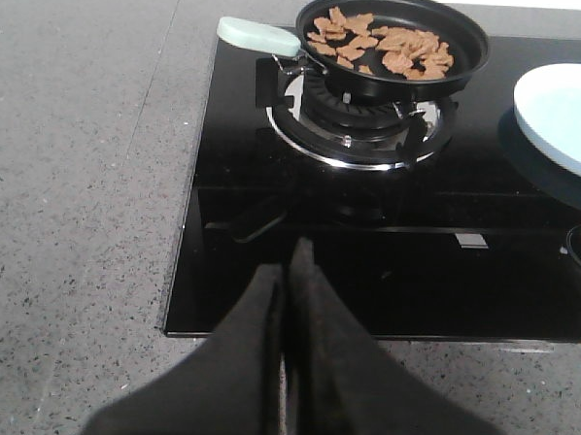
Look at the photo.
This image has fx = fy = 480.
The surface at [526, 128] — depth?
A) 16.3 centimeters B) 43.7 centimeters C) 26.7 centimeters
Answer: B)
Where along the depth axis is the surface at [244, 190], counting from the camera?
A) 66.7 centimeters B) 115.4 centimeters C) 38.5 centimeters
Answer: C)
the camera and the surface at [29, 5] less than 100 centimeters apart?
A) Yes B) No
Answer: A)
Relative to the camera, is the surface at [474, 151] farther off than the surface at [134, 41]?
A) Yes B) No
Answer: B)
